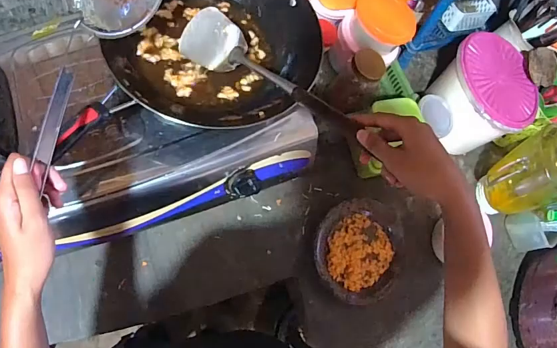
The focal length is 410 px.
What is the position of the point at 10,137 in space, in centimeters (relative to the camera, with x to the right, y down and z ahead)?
(-39.0, -4.6, 51.1)

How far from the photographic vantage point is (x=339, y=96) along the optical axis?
792mm

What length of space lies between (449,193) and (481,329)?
0.146 meters

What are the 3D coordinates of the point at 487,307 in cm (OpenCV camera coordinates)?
(21.7, 13.8, 36.5)

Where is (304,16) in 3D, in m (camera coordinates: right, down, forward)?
(0.046, -0.236, 0.593)

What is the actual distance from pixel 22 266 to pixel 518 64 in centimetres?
91.4

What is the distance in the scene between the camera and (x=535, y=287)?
74.4 centimetres

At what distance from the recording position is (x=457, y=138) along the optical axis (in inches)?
34.68

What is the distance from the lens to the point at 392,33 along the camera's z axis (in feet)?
2.347

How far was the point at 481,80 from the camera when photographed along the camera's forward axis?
70.8 centimetres

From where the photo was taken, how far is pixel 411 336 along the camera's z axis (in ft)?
2.415

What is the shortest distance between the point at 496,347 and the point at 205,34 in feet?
1.750

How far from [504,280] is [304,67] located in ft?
2.309

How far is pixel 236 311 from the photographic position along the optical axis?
1272 millimetres

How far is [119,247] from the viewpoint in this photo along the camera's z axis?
2.088 ft

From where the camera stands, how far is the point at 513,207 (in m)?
0.816
